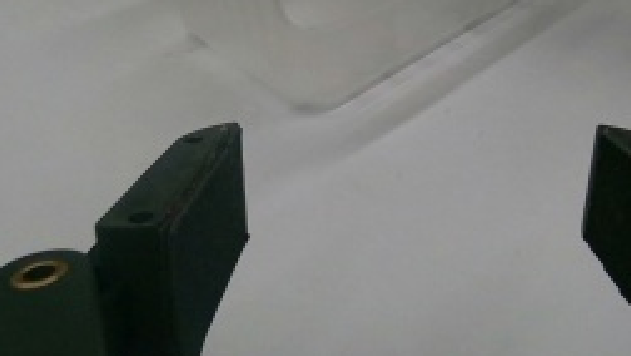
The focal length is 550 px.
1. Camera-to-spot at 599,214 range (m)?
0.096
2. Is the spot at 108,302 nearer than 0.11 m to the camera or not? True or false?
True.
3. Tell me if the spot at 11,51 is farther away than the spot at 316,56. True or false?
True.
4. What's the distance to the spot at 524,169 from the camera position (m)?
0.240
5. Guess how far the spot at 256,1 is from the lens. I need it in m.
0.240
6. So how far is the spot at 316,56 from the spot at 502,119 (m)?
0.099
